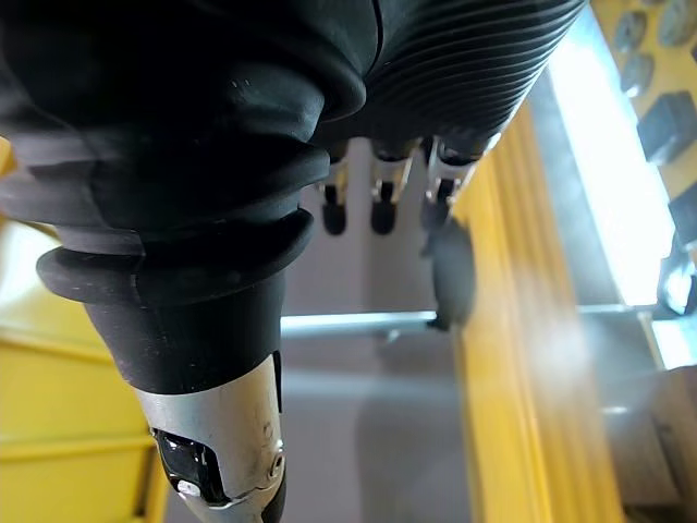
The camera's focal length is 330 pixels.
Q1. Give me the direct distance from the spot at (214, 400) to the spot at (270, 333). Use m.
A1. 0.018

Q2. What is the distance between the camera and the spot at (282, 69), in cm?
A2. 5.2

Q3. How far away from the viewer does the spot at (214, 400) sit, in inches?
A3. 2.7

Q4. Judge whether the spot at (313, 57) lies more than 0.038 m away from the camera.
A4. yes

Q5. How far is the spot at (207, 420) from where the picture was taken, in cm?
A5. 7.1

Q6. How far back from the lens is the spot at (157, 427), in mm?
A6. 74

